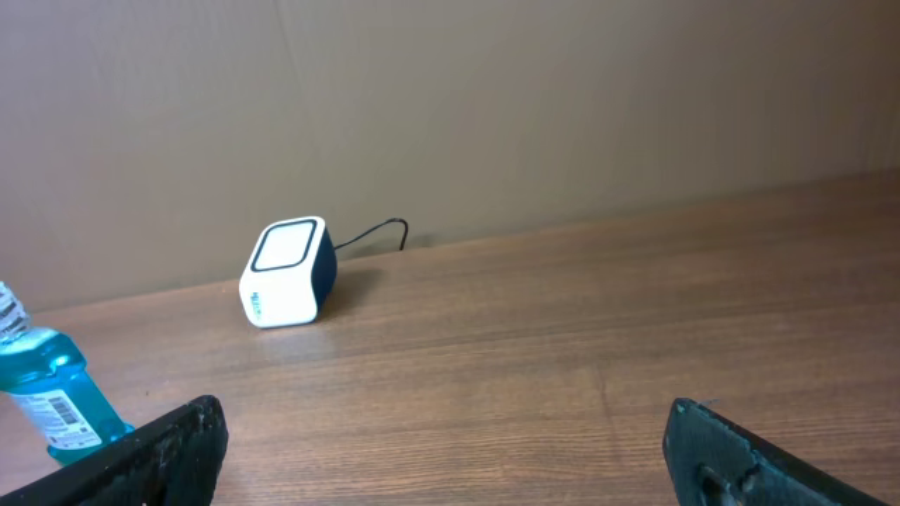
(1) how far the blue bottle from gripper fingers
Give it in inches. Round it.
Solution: 14
